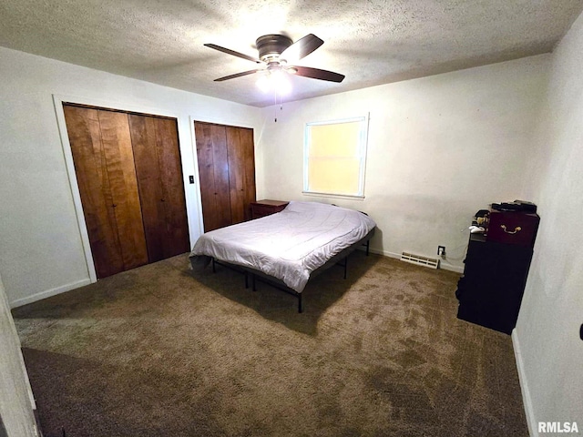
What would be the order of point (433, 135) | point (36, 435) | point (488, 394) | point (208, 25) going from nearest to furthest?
1. point (36, 435)
2. point (488, 394)
3. point (208, 25)
4. point (433, 135)

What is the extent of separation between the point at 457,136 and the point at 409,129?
55 cm

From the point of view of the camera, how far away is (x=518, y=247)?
187 centimetres

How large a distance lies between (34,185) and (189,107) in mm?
2011

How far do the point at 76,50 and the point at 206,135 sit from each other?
1.74m

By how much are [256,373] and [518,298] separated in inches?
83.4

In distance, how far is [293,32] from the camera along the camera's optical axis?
1885 mm

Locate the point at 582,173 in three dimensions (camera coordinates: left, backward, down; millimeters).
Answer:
(-1501, -1226, -233)

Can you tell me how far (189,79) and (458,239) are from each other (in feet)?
12.8

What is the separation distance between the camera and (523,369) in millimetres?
1539

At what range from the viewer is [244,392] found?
148 centimetres

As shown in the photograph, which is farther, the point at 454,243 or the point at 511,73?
the point at 454,243

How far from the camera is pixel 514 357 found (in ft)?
5.64

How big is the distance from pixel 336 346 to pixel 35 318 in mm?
2722

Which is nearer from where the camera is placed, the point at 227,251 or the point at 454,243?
the point at 227,251

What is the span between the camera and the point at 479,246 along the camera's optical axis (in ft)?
6.50

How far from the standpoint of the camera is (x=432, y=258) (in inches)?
126

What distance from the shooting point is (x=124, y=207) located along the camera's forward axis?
3.02 metres

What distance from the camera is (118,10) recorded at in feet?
5.18

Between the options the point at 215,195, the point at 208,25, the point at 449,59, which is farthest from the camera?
the point at 215,195

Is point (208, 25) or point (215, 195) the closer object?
point (208, 25)

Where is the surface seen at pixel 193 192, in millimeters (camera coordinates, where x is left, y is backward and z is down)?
(1528, -3707, -405)

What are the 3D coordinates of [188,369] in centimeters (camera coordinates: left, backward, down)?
(72, -165, 105)
